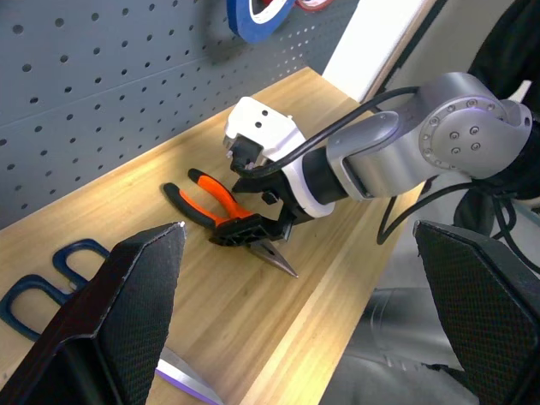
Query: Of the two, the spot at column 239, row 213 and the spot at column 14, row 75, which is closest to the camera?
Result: spot at column 14, row 75
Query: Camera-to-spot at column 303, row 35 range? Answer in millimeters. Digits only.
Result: 520
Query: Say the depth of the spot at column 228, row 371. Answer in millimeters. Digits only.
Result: 271
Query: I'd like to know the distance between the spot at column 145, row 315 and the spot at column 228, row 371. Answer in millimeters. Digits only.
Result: 228
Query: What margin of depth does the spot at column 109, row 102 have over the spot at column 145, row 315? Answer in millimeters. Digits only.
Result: 214
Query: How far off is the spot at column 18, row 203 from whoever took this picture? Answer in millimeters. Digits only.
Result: 277
